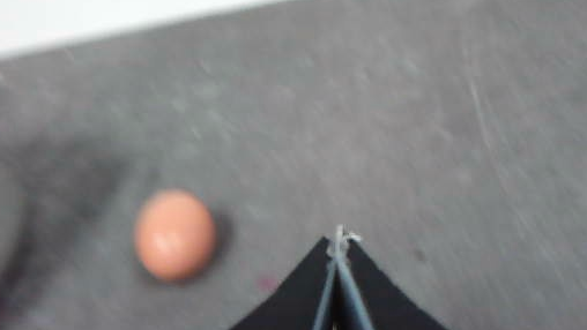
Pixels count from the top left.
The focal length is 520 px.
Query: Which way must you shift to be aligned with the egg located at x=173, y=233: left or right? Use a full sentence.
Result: Relative to my fingers, the egg located at x=173, y=233 is on my left.
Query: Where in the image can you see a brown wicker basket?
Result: This photo doesn't show any brown wicker basket.
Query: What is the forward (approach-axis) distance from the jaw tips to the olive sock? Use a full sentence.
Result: I don't see any olive sock in this image.
